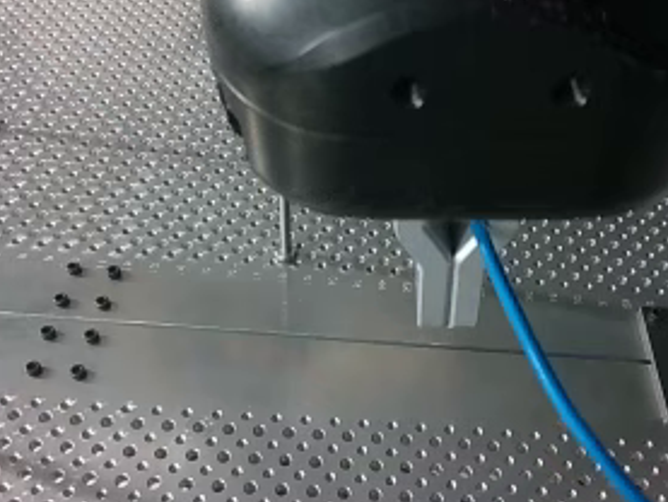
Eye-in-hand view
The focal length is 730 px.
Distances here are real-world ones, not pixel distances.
distance pixel (336, 302) and pixel (273, 230)
Answer in a sentence.
The vector from pixel (336, 302) to pixel (273, 230) has a length of 9.1 cm.
Could you check which is nearer to the camera, pixel (22, 95) or pixel (273, 230)? Answer in a sentence.
Depth-wise, of pixel (22, 95) and pixel (273, 230), the nearer is pixel (273, 230).
What distance is pixel (271, 290) from the camera at? Answer in a sentence.
Pixel (271, 290) is at a depth of 57.8 cm.
How much distance separates the camera from pixel (628, 244)? Answer in a sentence.
The camera sees pixel (628, 244) at a depth of 62.5 cm.
Guess how far pixel (425, 442) is from the lens. Answer in a sentence.
The z-distance from the camera to pixel (425, 442) is 49.4 cm.
Checking: how far is pixel (362, 302) from my camera right now? Answer in a sentence.
The distance between the lens and pixel (362, 302) is 57.2 cm.
How far from the camera would you say pixel (336, 302) is? Answer in a sentence.
The distance between the camera and pixel (336, 302) comes out to 57.1 cm.
For the log: distance between pixel (22, 95) and pixel (271, 290)? Answer in a sentence.
The actual distance between pixel (22, 95) and pixel (271, 290) is close to 33.3 cm.
